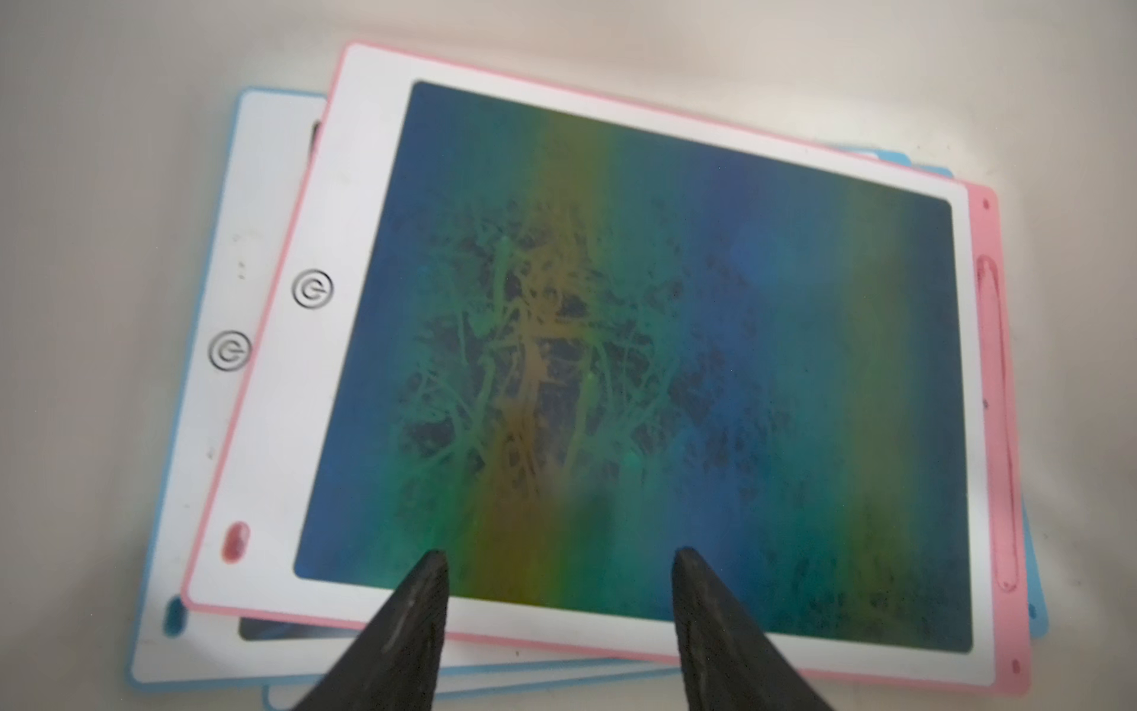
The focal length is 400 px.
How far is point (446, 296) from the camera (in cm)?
13.4
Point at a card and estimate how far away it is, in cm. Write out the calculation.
Position in the image: (606, 359)
Edge pixels: (262, 326), (1012, 408)
Span in pixels = sqrt((1012 - 262)^2 + (408 - 326)^2) = 754 px
Physical span ≈ 27.0 cm
Depth = focal length * physical span / span in pixels = 400 * 27.0 / 754 = 14.3 cm
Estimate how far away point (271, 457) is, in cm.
12.3
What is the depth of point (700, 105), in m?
0.177
